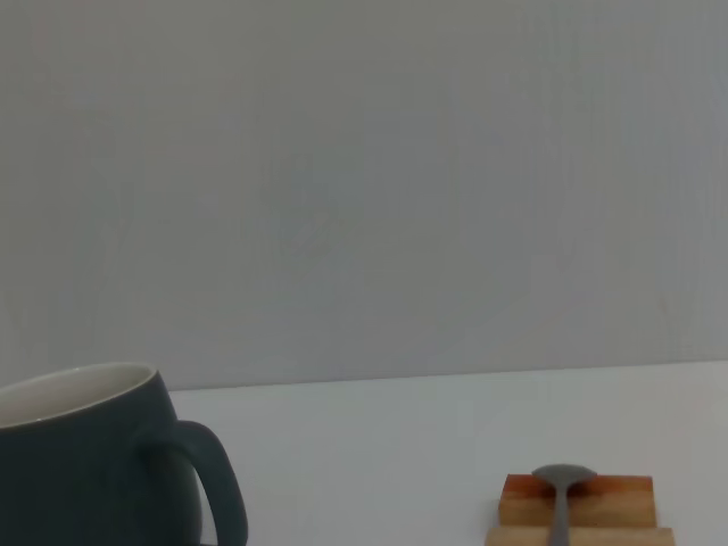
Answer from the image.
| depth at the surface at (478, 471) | 362 mm |
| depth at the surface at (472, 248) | 493 mm |
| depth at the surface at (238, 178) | 510 mm |
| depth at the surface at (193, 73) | 492 mm |
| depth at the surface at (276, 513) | 346 mm |
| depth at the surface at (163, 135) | 511 mm |
